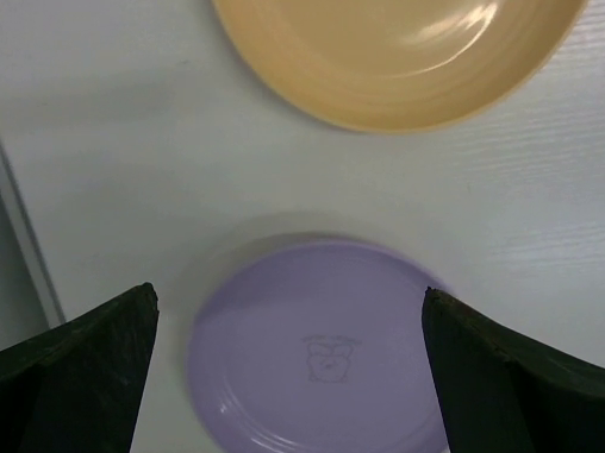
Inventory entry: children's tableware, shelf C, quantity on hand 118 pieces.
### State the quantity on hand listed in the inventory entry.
The entry lists 118 pieces on hand.

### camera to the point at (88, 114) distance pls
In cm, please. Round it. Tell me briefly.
Estimated at 29 cm.

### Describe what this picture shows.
A purple plate with a small animal drawing lies between two dark gripper fingers on a pale surface, with a yellowish-orange dish partly in view above it.

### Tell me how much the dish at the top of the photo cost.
Can't tell from the photo.

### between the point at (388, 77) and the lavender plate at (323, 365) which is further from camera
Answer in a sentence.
That would be the lavender plate at (323, 365).

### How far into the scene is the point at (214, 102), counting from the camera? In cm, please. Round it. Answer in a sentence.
The depth is 28 cm.

